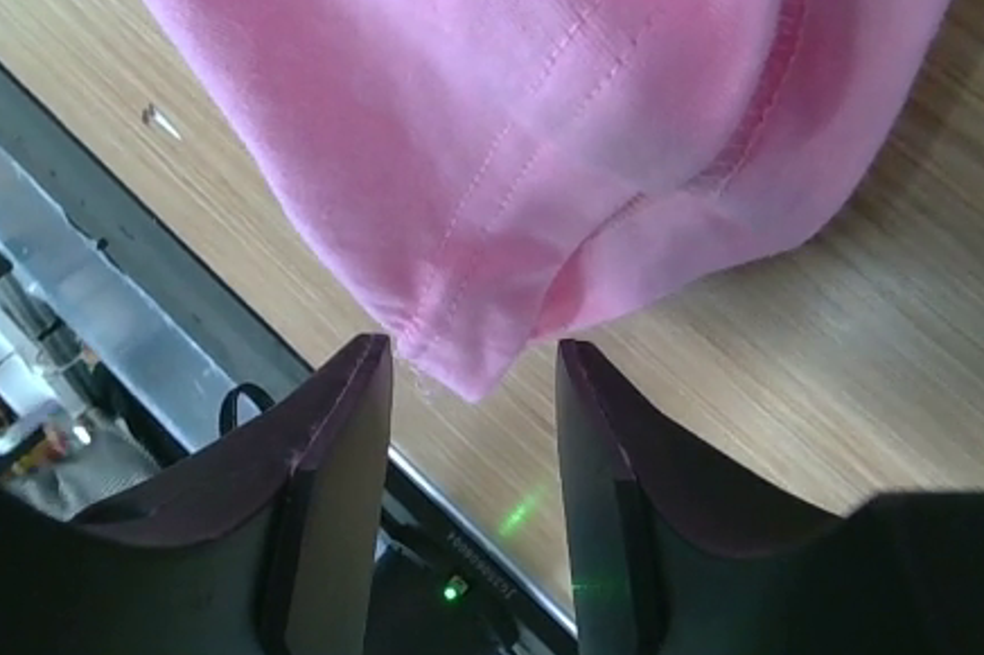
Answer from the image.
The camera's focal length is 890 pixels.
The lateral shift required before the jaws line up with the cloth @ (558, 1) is 1 cm right.
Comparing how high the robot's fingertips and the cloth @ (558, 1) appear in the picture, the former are lower.
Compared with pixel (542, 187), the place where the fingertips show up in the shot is lower.
